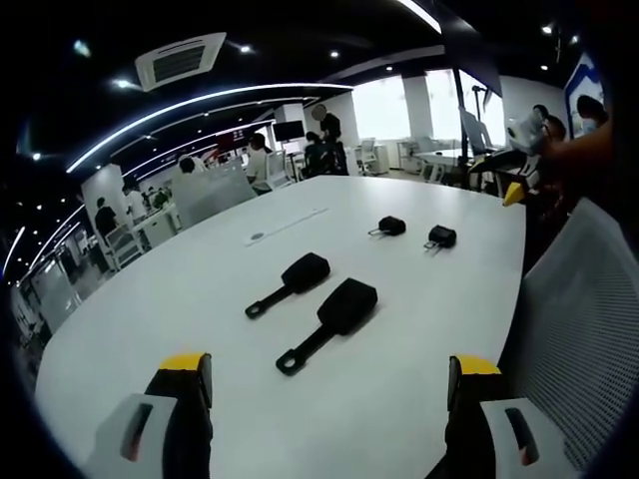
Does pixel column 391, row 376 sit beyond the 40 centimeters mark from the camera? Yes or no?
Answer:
no
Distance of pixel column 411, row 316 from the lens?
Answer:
about 26 centimeters
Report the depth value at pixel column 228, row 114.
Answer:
about 443 centimeters
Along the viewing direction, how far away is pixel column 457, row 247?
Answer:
about 36 centimeters
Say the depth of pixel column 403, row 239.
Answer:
about 43 centimeters
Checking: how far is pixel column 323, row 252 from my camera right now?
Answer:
about 43 centimeters
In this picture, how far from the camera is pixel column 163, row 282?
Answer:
about 45 centimeters
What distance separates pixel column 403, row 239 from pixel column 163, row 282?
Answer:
about 62 centimeters
